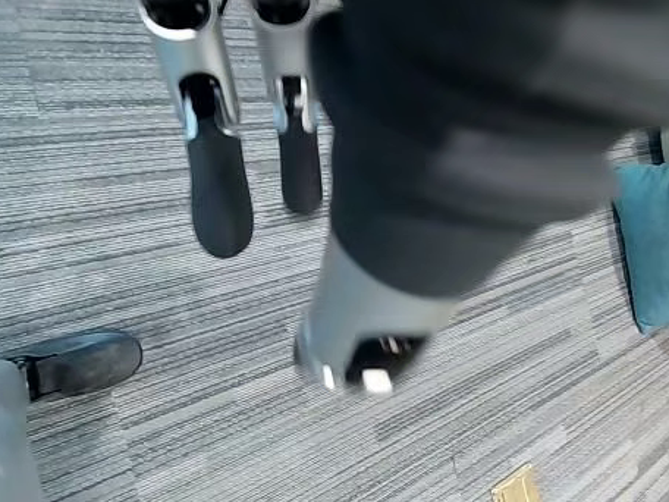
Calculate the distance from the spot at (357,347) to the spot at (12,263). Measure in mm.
Roughly 548 mm.
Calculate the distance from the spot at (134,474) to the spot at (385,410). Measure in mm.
Roughly 373 mm.
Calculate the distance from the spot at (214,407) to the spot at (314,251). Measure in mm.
Roughly 262 mm.
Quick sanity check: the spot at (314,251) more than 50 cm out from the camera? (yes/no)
Yes.
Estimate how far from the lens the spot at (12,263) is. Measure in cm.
Roughly 51.3 cm.
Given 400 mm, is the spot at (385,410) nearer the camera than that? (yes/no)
No.
